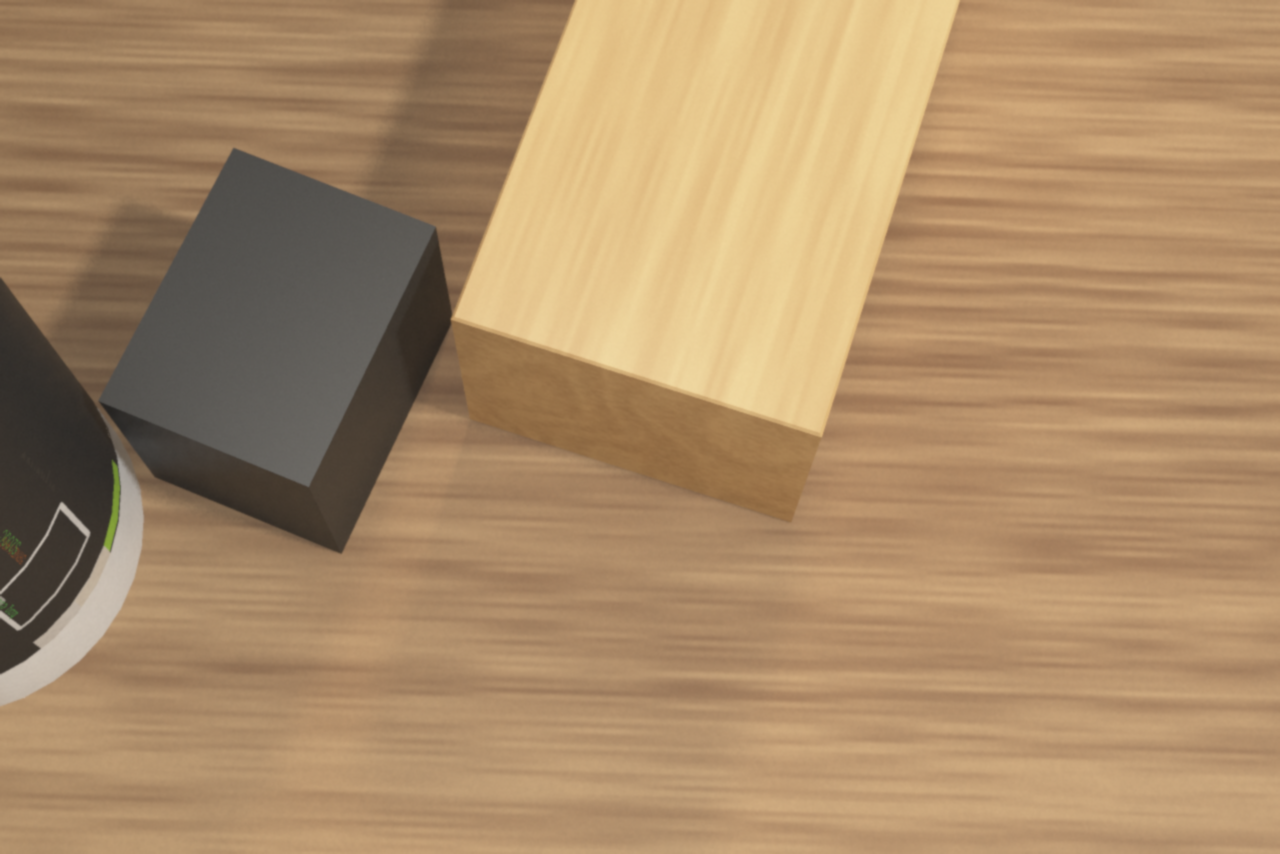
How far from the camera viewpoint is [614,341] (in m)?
0.257

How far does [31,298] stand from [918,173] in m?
0.143

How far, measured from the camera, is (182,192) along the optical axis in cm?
30.9

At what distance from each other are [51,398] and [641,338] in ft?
0.250

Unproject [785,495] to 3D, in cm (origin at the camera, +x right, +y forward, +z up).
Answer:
(2.1, 28.2, -1.0)

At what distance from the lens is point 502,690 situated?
0.935ft

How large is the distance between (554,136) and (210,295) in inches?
2.06

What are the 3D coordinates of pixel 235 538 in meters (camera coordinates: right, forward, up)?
(-0.061, 0.291, -0.017)

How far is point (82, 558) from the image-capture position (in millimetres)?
264

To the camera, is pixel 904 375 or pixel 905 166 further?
pixel 904 375

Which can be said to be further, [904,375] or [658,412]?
[904,375]

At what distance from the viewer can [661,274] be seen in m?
0.261

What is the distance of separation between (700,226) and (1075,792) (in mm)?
100

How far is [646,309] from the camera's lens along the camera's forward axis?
25.9 centimetres

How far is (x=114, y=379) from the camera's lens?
26.2cm

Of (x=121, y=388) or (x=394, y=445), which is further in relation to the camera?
(x=394, y=445)

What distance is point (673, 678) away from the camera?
0.938 feet

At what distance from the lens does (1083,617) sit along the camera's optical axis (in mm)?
290

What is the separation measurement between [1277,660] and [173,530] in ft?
0.548

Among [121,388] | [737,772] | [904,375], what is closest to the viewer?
[121,388]

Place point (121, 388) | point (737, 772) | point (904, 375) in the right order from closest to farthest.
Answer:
point (121, 388) < point (737, 772) < point (904, 375)

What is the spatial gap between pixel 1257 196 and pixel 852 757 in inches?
4.50

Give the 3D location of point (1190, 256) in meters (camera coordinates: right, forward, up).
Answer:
(0.088, 0.310, 0.027)
